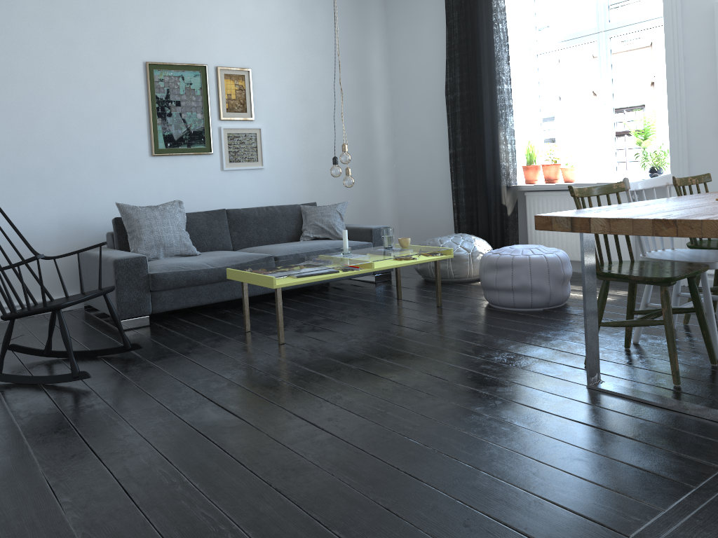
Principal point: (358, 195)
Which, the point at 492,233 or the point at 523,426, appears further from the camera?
the point at 492,233

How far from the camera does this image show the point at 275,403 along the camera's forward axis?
256 centimetres

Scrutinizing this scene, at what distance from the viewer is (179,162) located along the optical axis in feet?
18.0

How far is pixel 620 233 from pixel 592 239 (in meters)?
0.27

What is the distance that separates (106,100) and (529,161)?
3.79 meters

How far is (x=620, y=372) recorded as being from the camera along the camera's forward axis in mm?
2700

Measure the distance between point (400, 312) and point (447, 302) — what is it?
0.41 metres

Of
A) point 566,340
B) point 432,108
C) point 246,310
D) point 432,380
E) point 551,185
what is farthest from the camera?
point 432,108

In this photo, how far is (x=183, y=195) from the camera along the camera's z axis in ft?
18.1

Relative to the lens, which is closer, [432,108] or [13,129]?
[13,129]

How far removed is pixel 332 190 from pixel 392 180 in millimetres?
824

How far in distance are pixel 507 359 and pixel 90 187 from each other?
366 centimetres

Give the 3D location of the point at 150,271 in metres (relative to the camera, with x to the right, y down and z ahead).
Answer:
(-1.43, 0.52, 4.22)

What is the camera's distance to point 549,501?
5.54 ft

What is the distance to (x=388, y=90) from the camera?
6.96 metres

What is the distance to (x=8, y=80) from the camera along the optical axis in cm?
470

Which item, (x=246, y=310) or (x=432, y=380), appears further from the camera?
(x=246, y=310)

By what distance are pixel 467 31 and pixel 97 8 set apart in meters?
3.26

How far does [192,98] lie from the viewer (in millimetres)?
5575

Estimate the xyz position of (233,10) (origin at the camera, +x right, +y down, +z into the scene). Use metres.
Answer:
(-1.18, -1.75, 5.83)

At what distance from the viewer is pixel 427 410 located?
7.86 feet

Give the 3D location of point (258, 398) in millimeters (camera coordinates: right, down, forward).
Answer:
(-430, 867, 2637)

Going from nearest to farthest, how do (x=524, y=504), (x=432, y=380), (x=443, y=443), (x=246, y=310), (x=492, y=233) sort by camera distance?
(x=524, y=504), (x=443, y=443), (x=432, y=380), (x=246, y=310), (x=492, y=233)
